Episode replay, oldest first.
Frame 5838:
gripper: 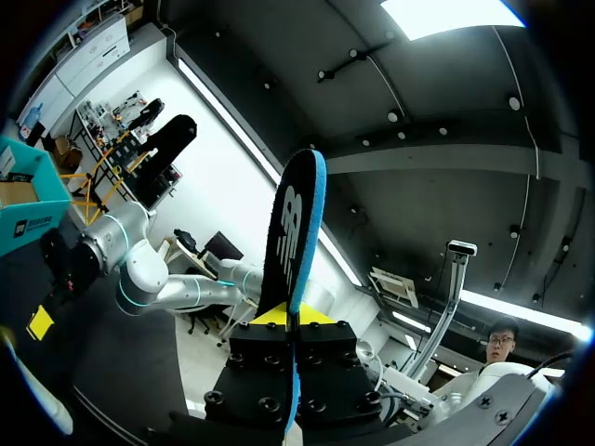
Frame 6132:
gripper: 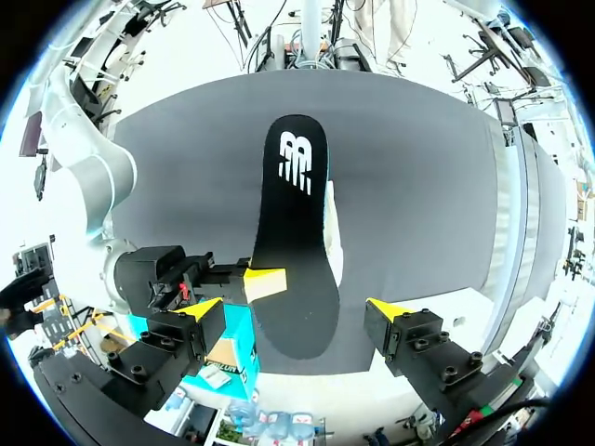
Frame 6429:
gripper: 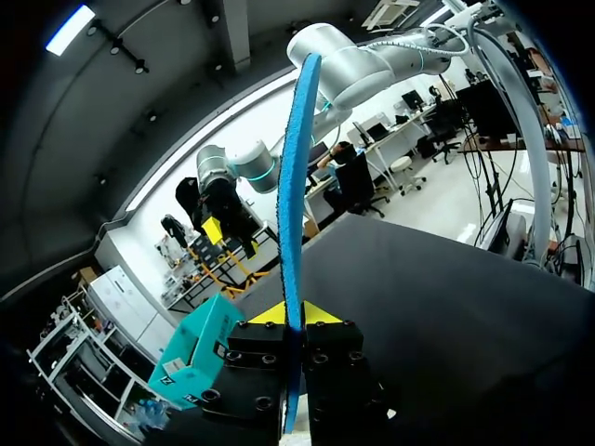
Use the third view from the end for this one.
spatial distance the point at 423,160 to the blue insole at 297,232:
2.08 meters
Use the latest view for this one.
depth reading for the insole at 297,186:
0.07 meters
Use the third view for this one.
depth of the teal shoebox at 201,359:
0.38 meters
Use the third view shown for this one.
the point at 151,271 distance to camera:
2.88 meters
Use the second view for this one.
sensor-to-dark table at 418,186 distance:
0.45 meters
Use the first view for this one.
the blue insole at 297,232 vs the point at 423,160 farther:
The point at 423,160
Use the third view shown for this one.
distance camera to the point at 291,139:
0.07 meters
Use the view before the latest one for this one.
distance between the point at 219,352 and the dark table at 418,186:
0.83 meters
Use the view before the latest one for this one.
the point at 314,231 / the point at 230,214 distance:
0.37 meters
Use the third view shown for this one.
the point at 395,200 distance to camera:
2.49 meters
